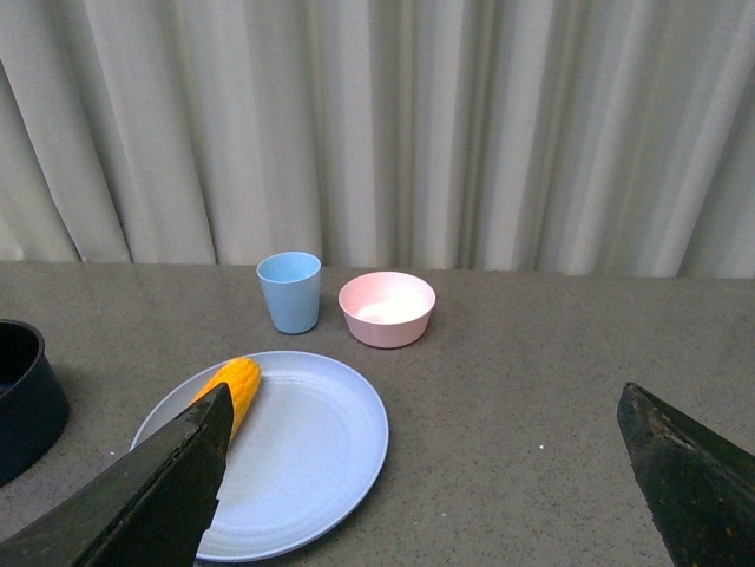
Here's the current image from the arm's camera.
Look at the corn: is the pink bowl at column 386, row 306 to its left or its right in the photo?
right

For grasp planning: is the width of the cup less than 10 cm?
Yes

So if the pink bowl at column 386, row 306 were to go to where the cup at column 295, row 288 is, what's that move in the camera's left/right, up/down and forward/back? Report lengths in centimeters. Count right and down and forward as positive.
-10.7, -2.4, -8.6

